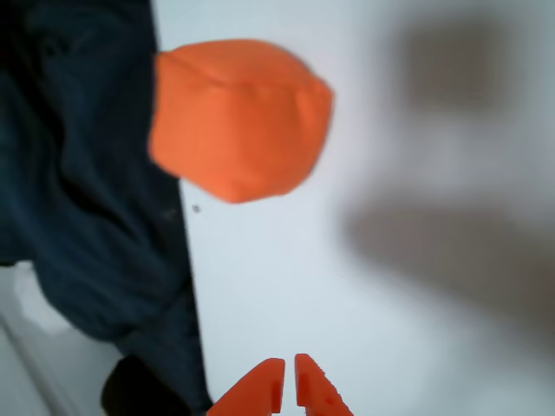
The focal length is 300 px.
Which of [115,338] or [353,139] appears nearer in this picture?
[353,139]

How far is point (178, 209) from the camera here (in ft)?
1.108

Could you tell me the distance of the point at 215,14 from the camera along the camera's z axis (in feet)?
0.520

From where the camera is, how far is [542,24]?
0.087 meters

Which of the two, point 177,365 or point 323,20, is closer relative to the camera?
point 323,20

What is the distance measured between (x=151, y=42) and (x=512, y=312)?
1.003 ft

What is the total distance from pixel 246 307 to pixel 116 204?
193mm

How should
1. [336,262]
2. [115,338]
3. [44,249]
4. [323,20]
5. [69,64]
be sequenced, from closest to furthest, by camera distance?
[323,20] → [336,262] → [69,64] → [44,249] → [115,338]

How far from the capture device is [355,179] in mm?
143

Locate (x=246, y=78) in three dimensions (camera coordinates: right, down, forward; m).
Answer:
(-0.011, -0.049, 0.110)

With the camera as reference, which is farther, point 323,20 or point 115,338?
point 115,338

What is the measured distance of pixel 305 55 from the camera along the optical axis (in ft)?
0.445

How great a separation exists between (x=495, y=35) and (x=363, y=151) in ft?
0.192

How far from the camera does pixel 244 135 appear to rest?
112 mm

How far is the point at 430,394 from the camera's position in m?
0.162

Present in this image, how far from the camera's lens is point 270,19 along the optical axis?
5.49 inches

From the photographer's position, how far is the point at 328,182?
6.02 inches

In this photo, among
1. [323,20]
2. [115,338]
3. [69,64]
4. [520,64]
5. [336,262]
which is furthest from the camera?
[115,338]

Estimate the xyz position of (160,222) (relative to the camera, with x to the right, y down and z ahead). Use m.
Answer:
(-0.131, 0.012, 0.344)

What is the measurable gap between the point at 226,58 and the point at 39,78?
328 millimetres

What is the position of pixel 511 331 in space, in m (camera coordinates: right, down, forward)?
(0.099, 0.050, 0.126)

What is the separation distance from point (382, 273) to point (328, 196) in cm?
4.8

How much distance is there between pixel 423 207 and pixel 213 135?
0.301 ft
